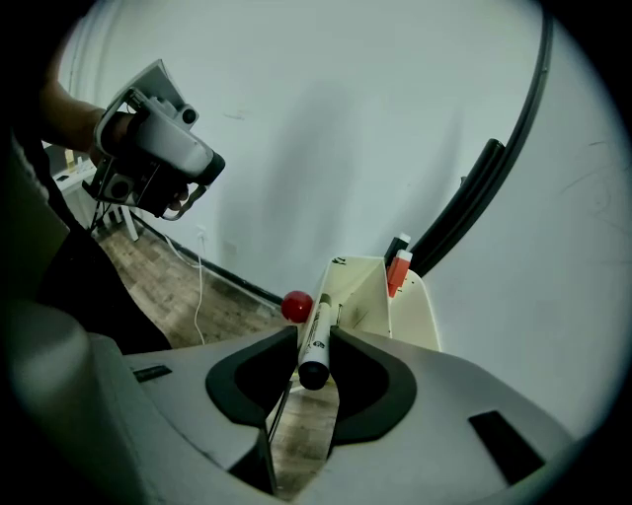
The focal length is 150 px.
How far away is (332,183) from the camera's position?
1.627 ft

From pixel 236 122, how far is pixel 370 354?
725 millimetres

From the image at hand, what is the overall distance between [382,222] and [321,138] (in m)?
0.370

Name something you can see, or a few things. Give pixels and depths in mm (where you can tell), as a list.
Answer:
- whiteboard marker [318,329]
- black frame rail [464,208]
- white cable [200,287]
- red-capped marker [397,271]: 122 mm
- cream tray [421,315]: 121 mm

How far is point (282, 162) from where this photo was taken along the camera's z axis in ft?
1.580

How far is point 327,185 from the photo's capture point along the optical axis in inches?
19.81

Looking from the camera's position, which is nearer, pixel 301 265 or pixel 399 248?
pixel 399 248

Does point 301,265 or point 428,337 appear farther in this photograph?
point 301,265

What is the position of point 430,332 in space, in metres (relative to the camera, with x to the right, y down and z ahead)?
(0.096, 0.069, 0.100)

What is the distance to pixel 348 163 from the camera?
1.467 ft

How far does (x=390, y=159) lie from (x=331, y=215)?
0.950ft

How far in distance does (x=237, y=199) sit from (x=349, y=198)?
19.00 inches

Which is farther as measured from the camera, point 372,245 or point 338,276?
point 372,245

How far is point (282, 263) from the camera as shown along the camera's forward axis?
75.9 cm

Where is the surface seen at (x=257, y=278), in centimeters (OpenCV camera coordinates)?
(-36.9, 16.2, 87.6)

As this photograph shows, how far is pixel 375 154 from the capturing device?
41.3cm

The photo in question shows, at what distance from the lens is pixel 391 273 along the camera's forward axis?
0.414ft

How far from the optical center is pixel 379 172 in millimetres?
441
